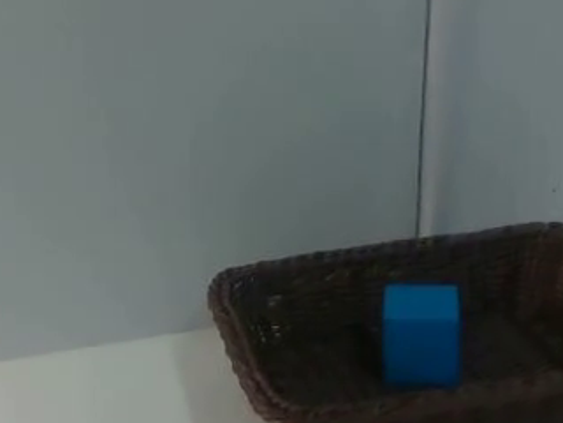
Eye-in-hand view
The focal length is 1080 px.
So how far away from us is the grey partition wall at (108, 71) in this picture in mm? Approx. 716 millimetres.
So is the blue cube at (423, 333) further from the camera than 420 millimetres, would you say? Yes.
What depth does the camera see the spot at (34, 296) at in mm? Approx. 777 millimetres.
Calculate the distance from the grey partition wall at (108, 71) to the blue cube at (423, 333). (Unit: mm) Approx. 270 millimetres.
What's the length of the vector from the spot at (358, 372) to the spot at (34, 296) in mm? Approx. 241 millimetres.
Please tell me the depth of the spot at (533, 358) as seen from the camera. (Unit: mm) Approx. 764 millimetres.
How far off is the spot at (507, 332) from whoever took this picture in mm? Approx. 796 millimetres.
